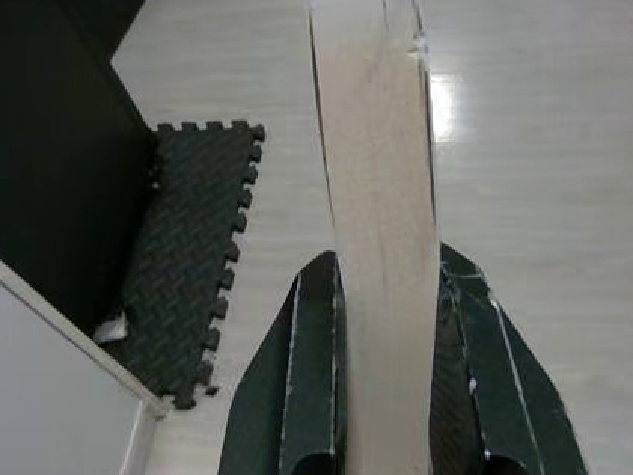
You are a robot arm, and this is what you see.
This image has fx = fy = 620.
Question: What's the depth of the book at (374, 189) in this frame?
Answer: The depth is 8.0cm.

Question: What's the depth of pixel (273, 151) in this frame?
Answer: The depth is 112.6cm.

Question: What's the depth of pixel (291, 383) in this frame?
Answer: The depth is 7.4cm.

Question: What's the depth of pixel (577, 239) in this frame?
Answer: The depth is 90.3cm.

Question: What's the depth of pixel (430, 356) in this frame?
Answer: The depth is 8.0cm.

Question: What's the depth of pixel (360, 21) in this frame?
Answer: The depth is 8.3cm.

